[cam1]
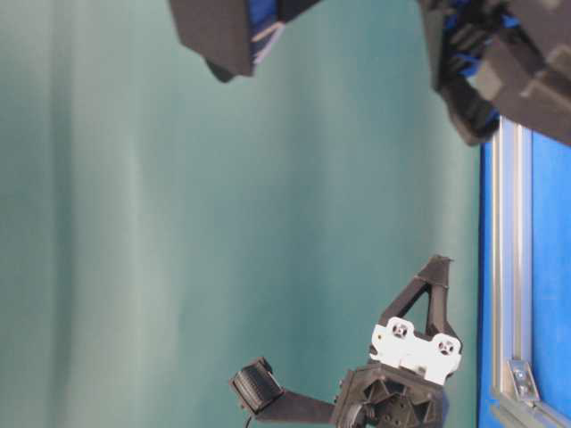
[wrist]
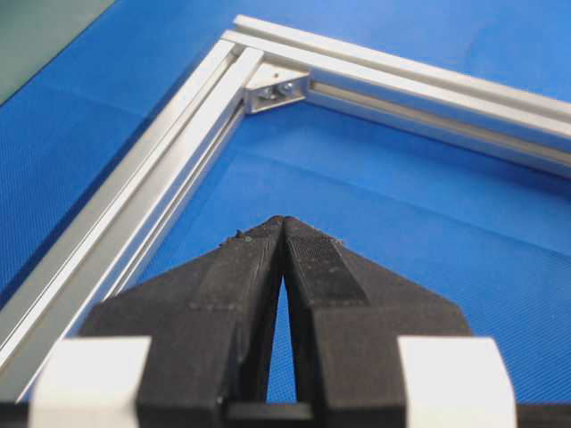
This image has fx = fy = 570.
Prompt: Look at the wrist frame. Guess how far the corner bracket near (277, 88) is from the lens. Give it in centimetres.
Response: 32.7 cm

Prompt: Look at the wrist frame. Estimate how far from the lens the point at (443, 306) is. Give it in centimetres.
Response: 7.7 cm

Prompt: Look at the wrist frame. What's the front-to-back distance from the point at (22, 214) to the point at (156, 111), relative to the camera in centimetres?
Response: 5.2 cm

